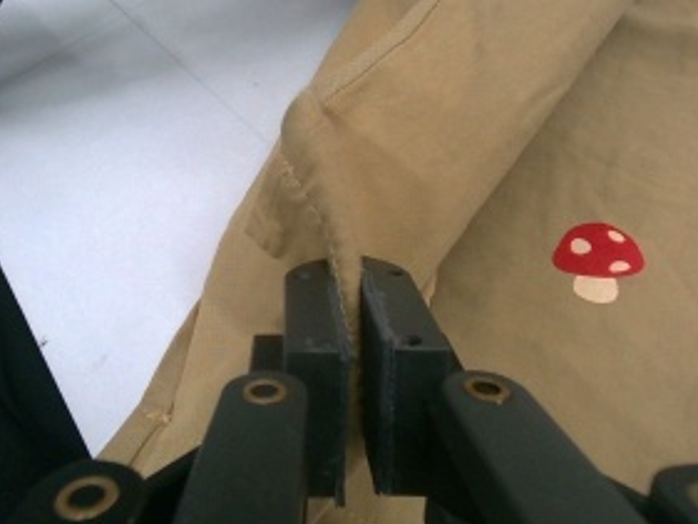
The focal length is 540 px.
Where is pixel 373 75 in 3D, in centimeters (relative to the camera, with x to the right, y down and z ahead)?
(0.5, -4.2, 12.3)

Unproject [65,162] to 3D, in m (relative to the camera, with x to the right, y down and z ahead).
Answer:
(-0.120, -0.042, 0.219)

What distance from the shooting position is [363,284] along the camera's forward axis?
0.095m

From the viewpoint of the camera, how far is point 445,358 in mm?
77

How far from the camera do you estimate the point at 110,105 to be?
0.234 m

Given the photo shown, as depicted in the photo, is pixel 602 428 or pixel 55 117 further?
pixel 55 117

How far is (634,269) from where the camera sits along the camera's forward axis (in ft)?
0.539

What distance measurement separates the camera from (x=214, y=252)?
185mm

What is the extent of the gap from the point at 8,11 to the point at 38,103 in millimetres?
91

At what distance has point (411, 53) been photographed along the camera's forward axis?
13.0cm

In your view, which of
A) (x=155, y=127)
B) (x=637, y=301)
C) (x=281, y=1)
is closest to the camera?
(x=637, y=301)

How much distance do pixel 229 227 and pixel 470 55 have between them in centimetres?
9.5

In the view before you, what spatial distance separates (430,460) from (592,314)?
3.84 inches

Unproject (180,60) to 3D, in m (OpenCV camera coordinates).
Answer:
(-0.079, -0.094, 0.246)

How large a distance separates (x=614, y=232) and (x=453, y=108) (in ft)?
0.260

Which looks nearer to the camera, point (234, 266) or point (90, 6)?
point (234, 266)

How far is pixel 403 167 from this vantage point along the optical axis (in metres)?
0.117

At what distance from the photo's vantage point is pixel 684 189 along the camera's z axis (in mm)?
179

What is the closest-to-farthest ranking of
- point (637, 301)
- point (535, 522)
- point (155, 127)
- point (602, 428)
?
point (535, 522) < point (602, 428) < point (637, 301) < point (155, 127)

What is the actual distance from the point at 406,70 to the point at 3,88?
22.4cm

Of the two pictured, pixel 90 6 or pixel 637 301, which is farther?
pixel 90 6

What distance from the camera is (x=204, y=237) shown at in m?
0.191

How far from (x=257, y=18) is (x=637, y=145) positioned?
172 millimetres
